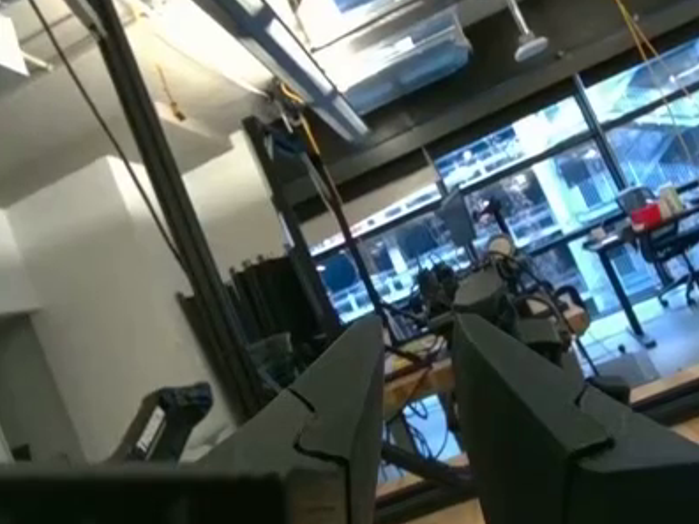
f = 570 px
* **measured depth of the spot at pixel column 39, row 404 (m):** 3.72
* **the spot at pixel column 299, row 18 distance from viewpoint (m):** 3.66
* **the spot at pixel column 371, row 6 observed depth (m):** 3.75
